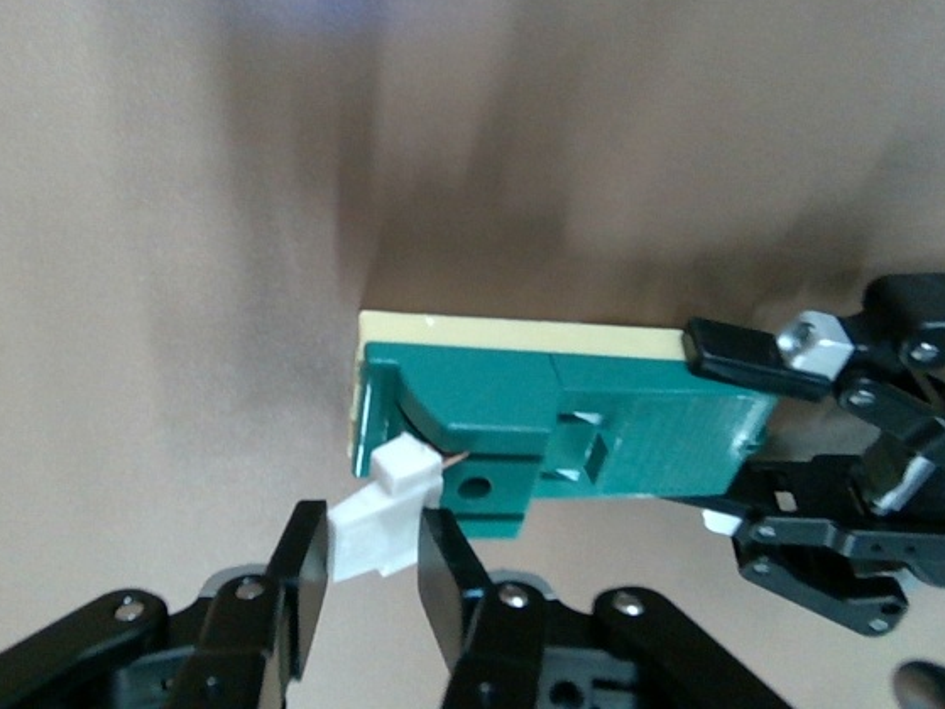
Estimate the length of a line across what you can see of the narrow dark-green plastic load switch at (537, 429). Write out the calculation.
Physical size ≈ 12.1 cm
Endpoints: (354, 419), (761, 443)
Size in the image = sqrt((761 - 354)^2 + (443 - 419)^2) = 408 px
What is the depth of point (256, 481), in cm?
21.6
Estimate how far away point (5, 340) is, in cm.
18.1
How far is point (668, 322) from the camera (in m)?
0.203
